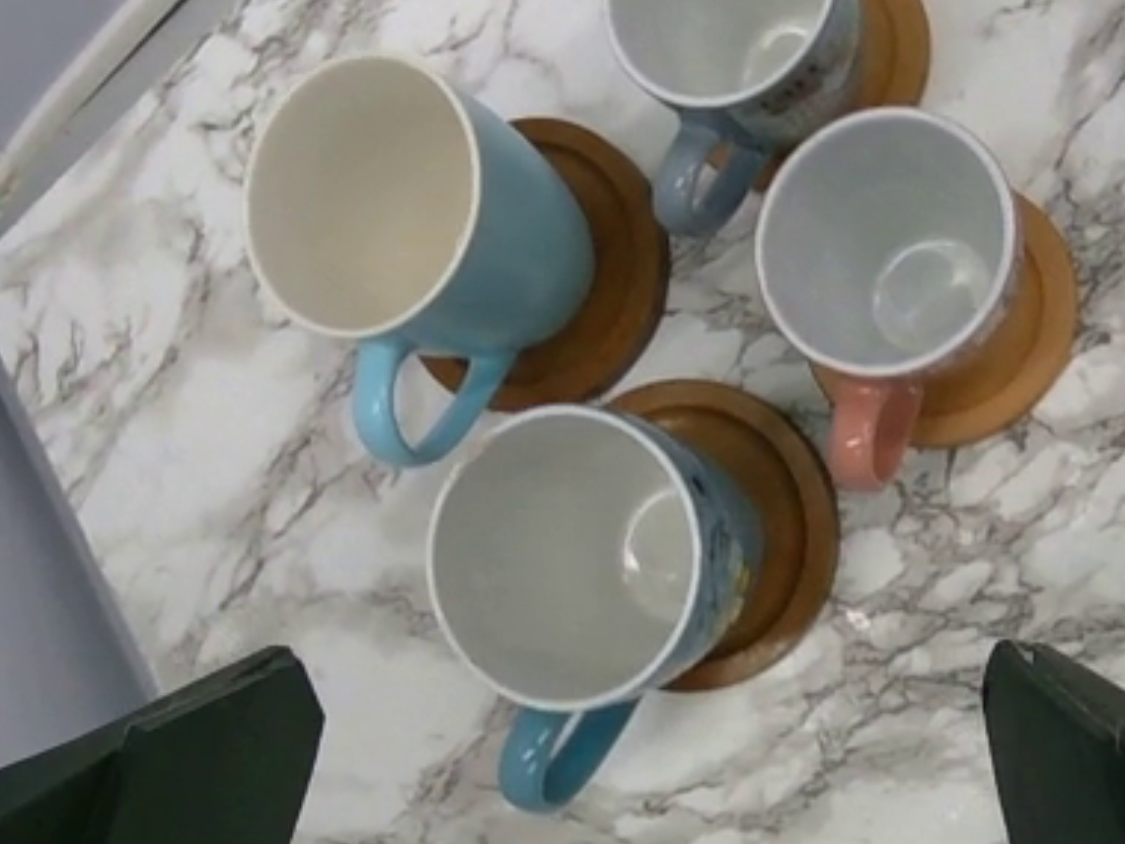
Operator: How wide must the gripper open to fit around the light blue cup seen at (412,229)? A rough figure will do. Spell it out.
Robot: Eleven centimetres.
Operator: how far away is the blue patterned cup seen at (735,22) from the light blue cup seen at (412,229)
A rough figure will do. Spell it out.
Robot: Twelve centimetres.
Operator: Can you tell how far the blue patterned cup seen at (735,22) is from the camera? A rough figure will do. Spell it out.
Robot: Thirty-eight centimetres.
